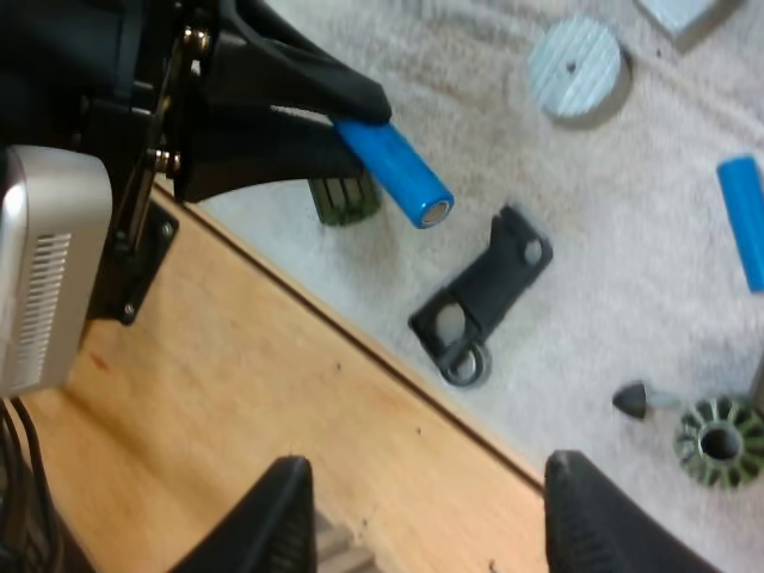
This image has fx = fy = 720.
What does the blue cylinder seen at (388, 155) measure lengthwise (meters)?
0.048 m.

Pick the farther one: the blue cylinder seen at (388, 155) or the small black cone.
The small black cone.

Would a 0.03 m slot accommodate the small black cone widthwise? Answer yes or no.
Yes.

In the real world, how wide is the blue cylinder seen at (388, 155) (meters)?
0.018 m.

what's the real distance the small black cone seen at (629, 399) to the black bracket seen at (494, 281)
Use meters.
0.096 m.

